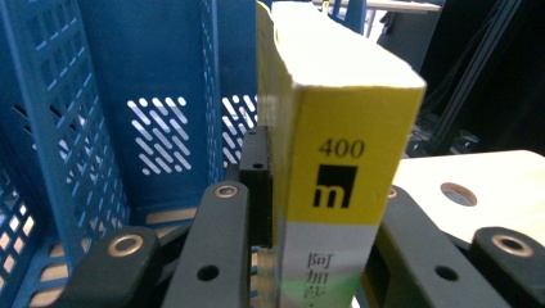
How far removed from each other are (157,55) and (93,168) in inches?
3.97

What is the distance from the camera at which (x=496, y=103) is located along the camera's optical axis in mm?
1325

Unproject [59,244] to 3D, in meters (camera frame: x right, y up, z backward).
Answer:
(-0.208, -0.090, -0.272)

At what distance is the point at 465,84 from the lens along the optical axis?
4.393 ft

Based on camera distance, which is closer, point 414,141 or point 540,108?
point 540,108

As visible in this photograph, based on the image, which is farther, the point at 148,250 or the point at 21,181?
the point at 21,181

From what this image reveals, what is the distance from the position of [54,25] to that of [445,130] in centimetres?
169.3

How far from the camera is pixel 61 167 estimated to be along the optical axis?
14.3 cm

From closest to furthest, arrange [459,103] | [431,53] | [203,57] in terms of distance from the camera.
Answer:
[203,57] → [459,103] → [431,53]

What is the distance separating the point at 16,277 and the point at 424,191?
0.462m

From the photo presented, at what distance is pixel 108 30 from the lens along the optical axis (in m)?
0.205

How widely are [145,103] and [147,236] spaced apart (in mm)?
212

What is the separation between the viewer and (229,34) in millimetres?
232

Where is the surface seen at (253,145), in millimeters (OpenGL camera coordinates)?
(-6, 3, -99)

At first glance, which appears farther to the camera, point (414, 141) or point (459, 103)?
point (414, 141)

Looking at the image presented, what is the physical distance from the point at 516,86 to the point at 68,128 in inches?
65.24

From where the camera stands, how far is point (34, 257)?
25.6 cm

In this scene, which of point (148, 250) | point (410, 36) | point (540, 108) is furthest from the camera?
point (410, 36)

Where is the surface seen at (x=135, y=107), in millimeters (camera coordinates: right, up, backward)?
(-120, 41, -245)

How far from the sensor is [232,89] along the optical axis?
0.858 feet

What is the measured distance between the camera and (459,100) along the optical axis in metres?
1.383

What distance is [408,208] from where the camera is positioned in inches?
2.78

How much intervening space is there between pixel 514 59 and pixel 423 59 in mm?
397
